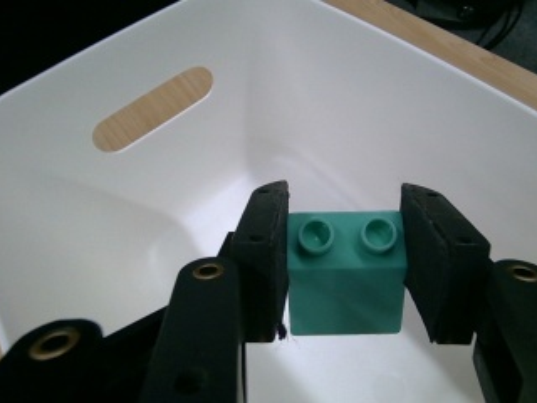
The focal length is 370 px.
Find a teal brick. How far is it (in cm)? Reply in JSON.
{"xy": [344, 281], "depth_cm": 9.7}
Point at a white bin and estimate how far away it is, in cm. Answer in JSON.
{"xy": [86, 244], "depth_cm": 21.6}
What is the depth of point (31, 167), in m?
0.19
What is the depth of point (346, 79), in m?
0.21
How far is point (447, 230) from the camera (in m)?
0.08
